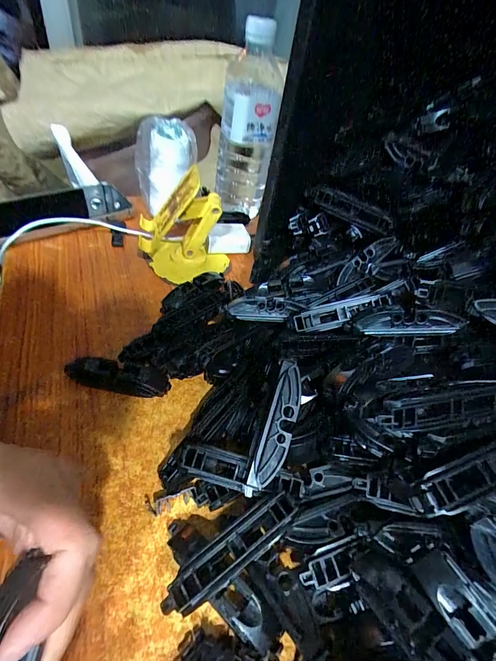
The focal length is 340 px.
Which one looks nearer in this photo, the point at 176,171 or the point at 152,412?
the point at 152,412

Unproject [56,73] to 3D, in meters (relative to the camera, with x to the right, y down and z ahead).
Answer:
(-0.425, -0.572, 0.755)

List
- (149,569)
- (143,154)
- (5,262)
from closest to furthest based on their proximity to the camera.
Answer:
(149,569) → (5,262) → (143,154)

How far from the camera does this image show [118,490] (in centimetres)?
22.2

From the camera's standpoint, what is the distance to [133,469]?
0.23 meters

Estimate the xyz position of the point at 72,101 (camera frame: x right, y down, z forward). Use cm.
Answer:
(-37.3, -48.8, 72.3)

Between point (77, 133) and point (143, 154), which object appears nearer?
point (143, 154)

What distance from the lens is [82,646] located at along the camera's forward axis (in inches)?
6.68

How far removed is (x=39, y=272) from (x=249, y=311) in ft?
0.75

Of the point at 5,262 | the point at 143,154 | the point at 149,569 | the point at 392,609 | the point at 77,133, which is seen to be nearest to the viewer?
the point at 392,609

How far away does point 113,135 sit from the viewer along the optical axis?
0.69 meters

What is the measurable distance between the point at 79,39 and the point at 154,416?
107.0 centimetres

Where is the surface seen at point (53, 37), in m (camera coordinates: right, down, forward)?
(-0.488, -0.737, 0.853)

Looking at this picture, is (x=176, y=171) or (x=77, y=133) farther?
(x=77, y=133)

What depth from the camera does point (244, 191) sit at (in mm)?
470

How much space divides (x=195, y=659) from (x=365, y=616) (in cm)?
8.8

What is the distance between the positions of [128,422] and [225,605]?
0.434 ft

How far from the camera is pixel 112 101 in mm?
714

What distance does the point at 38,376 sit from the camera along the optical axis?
0.27m

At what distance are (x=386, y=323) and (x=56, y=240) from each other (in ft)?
1.18

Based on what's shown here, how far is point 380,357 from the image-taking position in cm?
22.4

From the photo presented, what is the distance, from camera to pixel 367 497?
193 millimetres

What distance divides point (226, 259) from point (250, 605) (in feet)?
1.09
